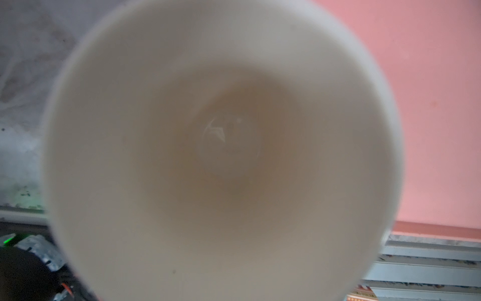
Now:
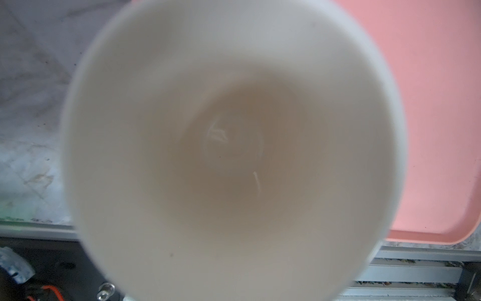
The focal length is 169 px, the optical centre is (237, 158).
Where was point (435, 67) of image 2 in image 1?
out of view
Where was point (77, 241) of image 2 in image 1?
hidden
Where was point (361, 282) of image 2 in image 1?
[406, 283]
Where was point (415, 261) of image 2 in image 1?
[476, 263]
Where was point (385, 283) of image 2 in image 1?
[437, 286]
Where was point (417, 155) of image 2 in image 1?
out of view
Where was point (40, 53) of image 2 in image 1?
[57, 31]
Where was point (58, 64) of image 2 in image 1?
[76, 42]
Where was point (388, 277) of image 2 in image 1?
[441, 279]
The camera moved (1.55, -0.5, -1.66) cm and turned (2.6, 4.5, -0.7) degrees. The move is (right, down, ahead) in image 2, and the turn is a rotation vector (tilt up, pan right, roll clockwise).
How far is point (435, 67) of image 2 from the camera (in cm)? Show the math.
Same point in image 1: out of view, so can't triangulate
Depth ≈ 16.9 cm
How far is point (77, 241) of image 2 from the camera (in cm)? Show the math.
Same point in image 1: hidden, so can't triangulate
Depth ≈ 15.5 cm
